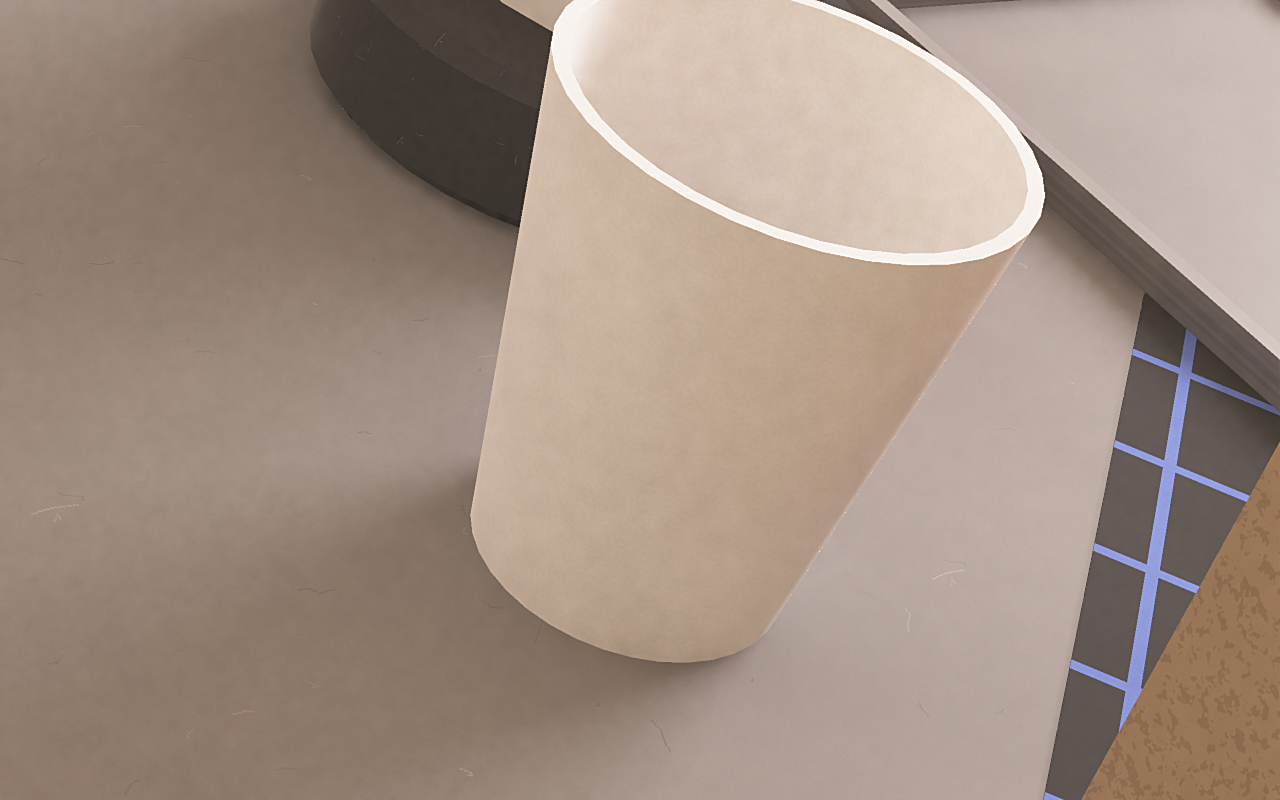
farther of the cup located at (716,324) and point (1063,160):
Point (1063,160).
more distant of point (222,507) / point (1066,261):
Point (1066,261).
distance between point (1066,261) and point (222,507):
9.8in.
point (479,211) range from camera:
23.3in.
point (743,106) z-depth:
19.7in.
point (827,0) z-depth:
25.5in.
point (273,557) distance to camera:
18.9in.
